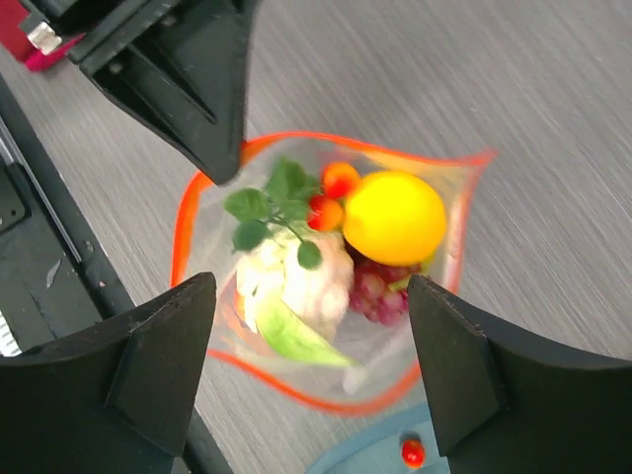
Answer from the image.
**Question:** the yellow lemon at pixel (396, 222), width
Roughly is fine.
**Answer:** 70 millimeters

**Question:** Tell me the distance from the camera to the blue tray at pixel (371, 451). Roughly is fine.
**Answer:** 409 millimeters

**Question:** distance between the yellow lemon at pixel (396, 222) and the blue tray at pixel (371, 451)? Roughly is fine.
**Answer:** 283 millimeters

